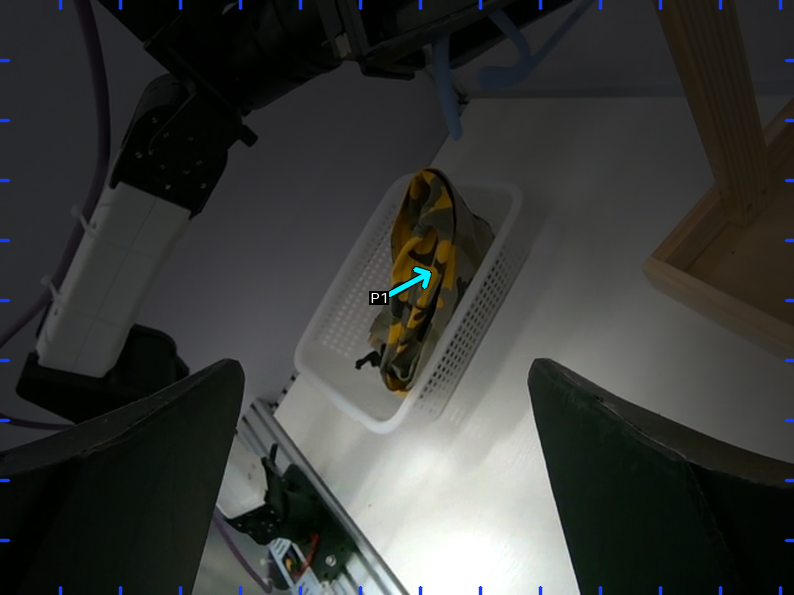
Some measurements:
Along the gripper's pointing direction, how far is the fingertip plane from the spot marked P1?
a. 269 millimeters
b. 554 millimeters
a.
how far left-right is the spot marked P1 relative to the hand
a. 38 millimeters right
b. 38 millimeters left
a.
